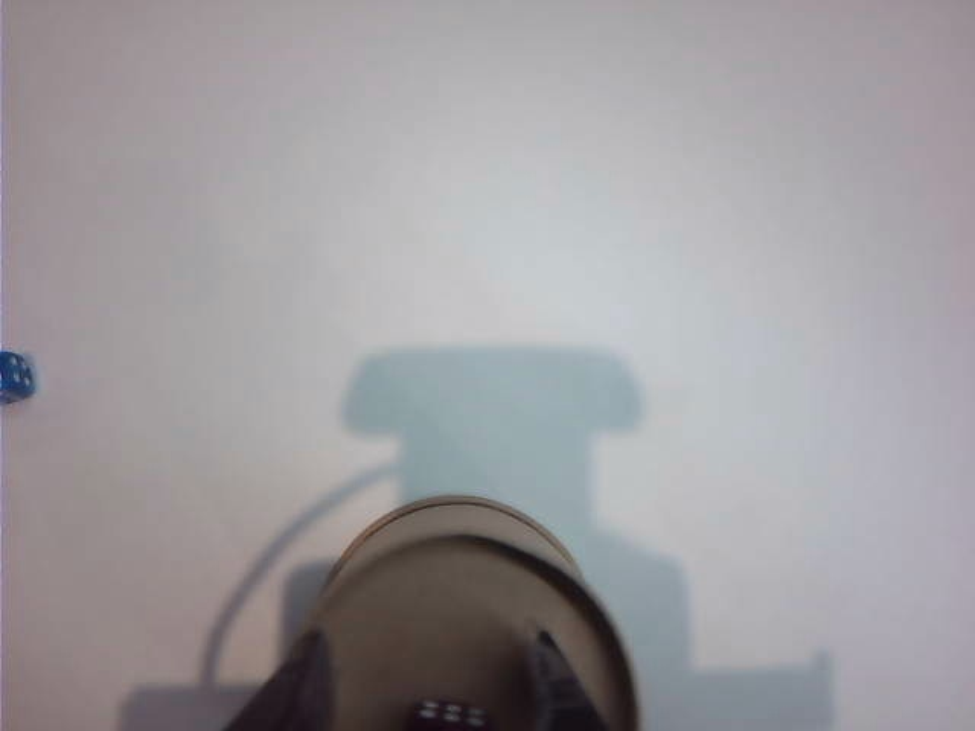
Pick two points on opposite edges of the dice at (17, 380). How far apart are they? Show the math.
Physical span ≈ 1.3 cm
Edge pixels: (17, 354), (17, 399)
Span in pixels = 399 - 354 = 45 px
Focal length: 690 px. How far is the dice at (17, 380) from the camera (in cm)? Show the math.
Depth = focal length * physical span / span in pixels = 690 * 1.3 / 45 = 19.9 cm
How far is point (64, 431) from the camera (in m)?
0.20
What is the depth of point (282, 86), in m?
0.23
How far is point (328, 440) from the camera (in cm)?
20.1
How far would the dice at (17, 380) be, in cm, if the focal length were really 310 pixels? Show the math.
Depth = focal length * physical span / span in pixels = 310 * 1.3 / 45 = 9.0 cm
